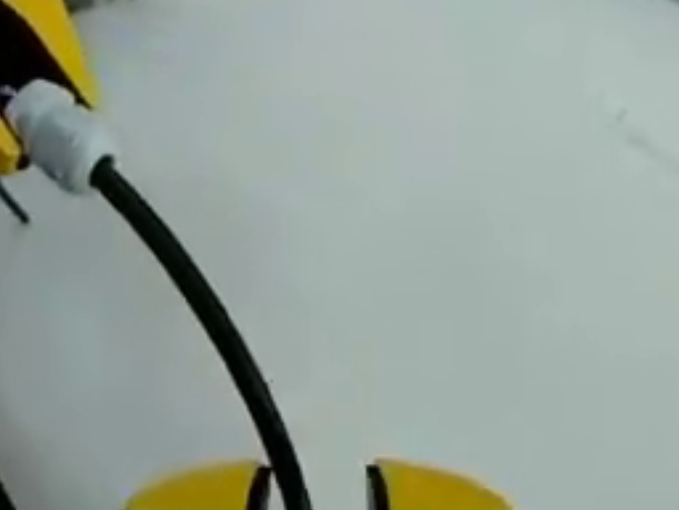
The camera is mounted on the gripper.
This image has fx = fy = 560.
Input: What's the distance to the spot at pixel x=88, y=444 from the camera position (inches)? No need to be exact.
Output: 10
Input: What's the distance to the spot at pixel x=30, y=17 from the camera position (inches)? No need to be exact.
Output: 5
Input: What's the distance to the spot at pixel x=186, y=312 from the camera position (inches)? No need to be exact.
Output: 13
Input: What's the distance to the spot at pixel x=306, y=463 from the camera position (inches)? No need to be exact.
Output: 11
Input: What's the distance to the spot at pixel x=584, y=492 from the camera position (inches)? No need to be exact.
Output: 10
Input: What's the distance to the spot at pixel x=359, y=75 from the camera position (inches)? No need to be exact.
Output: 20
